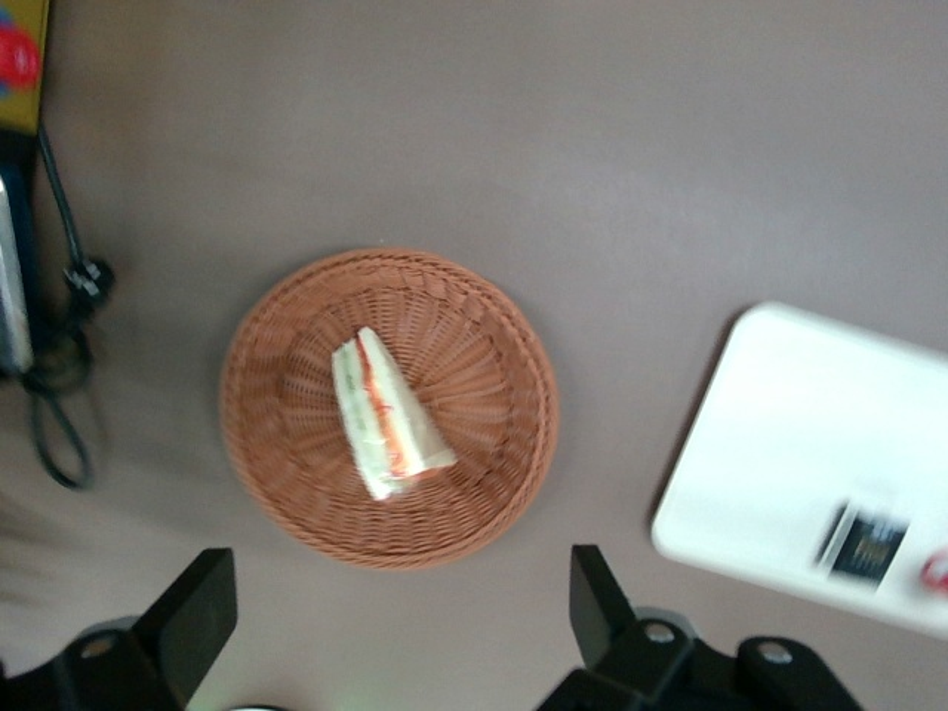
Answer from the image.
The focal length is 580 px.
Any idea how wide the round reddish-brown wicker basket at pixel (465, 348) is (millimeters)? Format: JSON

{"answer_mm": 289}

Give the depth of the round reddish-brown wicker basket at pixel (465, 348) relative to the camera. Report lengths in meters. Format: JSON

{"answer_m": 0.526}

